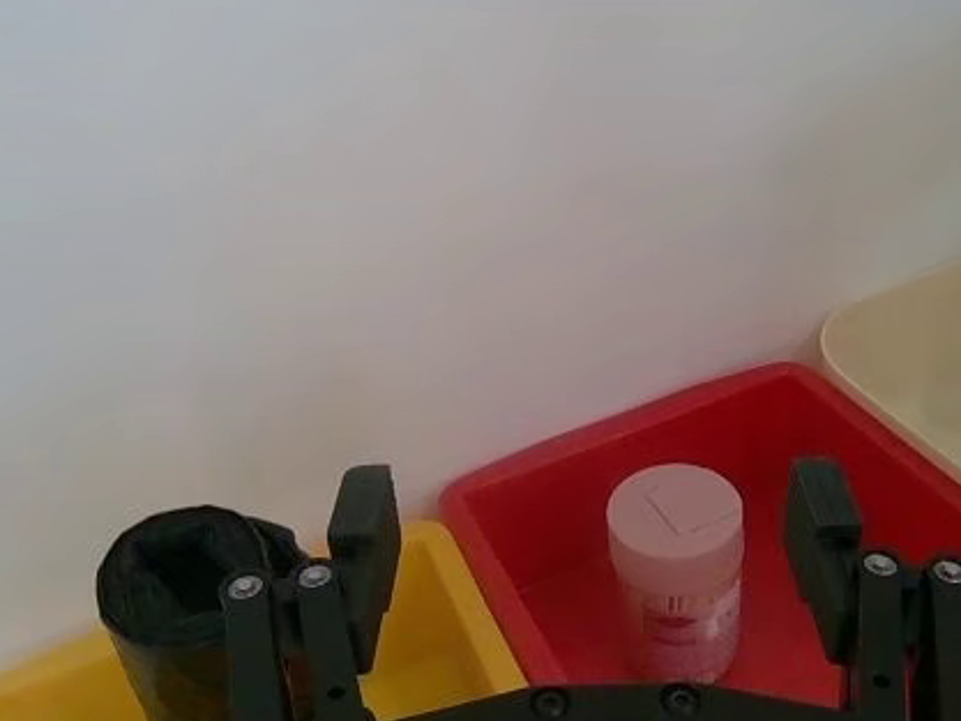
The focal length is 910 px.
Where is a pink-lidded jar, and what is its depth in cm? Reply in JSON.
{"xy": [676, 563], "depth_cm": 32.2}
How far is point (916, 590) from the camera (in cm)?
15.0
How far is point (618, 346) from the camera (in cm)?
39.0
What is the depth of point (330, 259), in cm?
30.6
